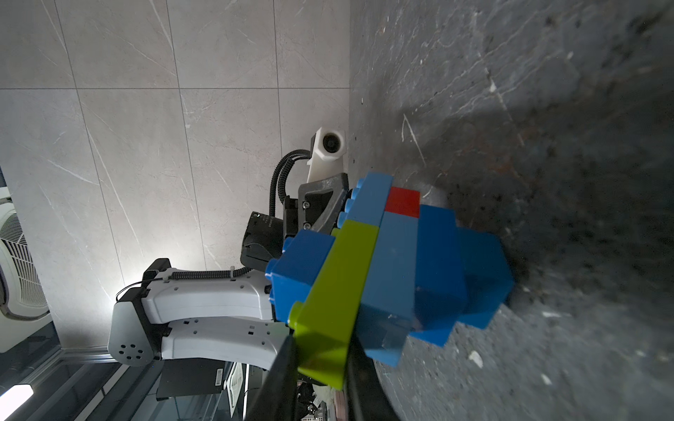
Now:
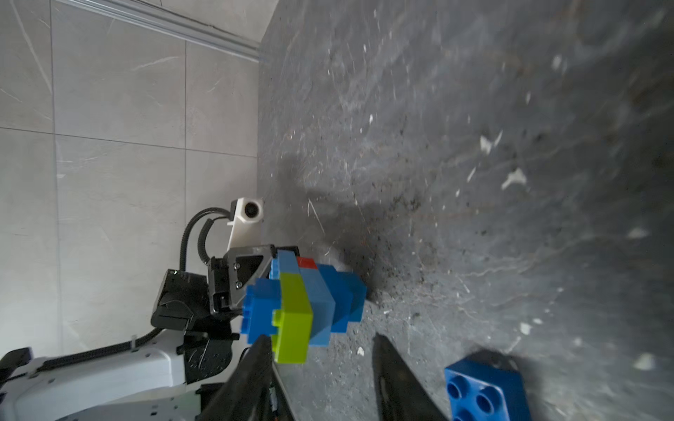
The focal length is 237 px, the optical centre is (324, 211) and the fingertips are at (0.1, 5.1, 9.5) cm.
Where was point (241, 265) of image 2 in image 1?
[311, 204]
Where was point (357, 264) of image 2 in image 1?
[483, 210]
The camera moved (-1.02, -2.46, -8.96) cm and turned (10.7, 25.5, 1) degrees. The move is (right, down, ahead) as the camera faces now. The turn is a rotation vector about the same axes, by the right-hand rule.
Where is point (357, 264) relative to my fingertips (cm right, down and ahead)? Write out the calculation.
Same point in image 1: (483, 210)
Lens distortion: small, but non-square pixels can throw off triangulation
Depth by eye: about 23.7 cm
Right of the camera: about 3.3 cm
Down from the camera: about 4.9 cm
Offset = (right, down, depth) - fingertips = (3.3, 4.9, 23.7) - (0.1, 5.1, 9.5) = (3.2, -0.2, 14.2) cm
Between the fingers? no
